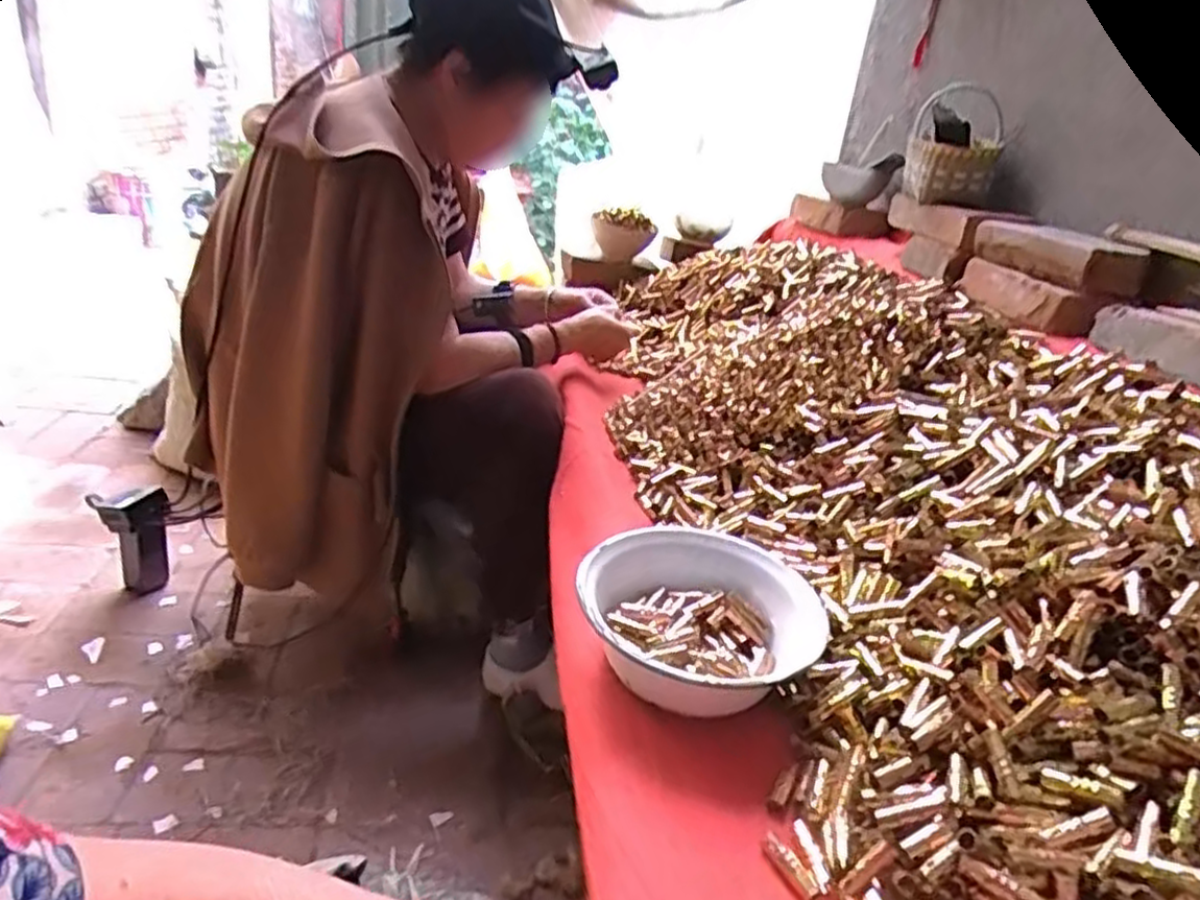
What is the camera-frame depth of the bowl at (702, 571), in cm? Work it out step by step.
Opposite edges: (587, 620), (829, 622)
Actual span across the line of sight ~ 18.8 cm
Apparent span = sqrt((829 - 587)**2 + (622 - 620)**2) = 242 px
Focal length ~ 770 px
Depth = focal length * actual span / apparent span = 770 * 18.8 / 242 = 59.8 cm
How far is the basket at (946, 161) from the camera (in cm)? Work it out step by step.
Opposite edges: (954, 82), (954, 205)
Actual span across the line of sight ~ 18.7 cm
Apparent span = 205 - 82 = 123 px
Depth = focal length * actual span / apparent span = 770 * 18.7 / 123 = 117.1 cm
